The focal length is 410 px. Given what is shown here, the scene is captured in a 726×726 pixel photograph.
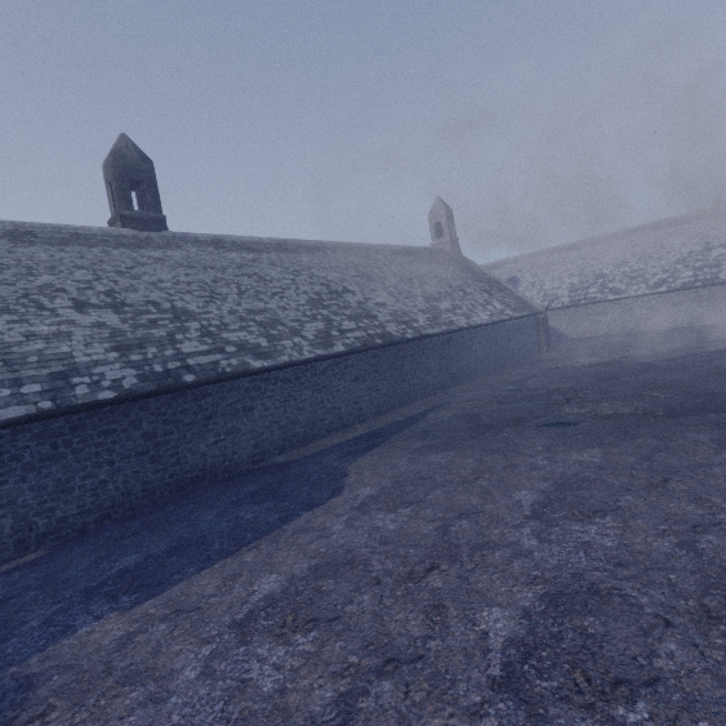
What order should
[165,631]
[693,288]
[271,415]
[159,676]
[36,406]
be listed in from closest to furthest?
[159,676], [165,631], [36,406], [271,415], [693,288]

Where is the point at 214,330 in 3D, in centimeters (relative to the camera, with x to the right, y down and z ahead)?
(-484, -107, 1356)

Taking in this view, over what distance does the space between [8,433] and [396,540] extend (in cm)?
832

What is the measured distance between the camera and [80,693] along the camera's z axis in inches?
188

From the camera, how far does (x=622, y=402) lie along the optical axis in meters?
12.8

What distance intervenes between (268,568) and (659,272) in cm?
3775

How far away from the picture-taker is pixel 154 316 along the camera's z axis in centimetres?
1300

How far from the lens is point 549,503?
7.21 meters

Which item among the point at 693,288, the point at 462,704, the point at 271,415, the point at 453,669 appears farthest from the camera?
the point at 693,288

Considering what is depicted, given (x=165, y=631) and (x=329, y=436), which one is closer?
(x=165, y=631)

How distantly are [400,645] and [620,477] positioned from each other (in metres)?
5.49

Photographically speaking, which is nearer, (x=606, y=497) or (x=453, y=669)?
(x=453, y=669)

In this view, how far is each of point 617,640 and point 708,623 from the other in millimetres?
950

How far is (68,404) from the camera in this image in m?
9.43

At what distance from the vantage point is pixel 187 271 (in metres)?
16.1

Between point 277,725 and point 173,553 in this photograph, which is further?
point 173,553

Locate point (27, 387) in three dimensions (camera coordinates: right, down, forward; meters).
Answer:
(-7.52, 0.54, 9.40)

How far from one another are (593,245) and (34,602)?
148ft

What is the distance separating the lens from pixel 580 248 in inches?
1578

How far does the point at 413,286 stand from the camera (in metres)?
23.5

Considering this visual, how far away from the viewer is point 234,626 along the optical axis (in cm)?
545

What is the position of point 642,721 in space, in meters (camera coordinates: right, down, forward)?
(2.26, 2.89, 3.38)

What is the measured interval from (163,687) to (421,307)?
18863 mm
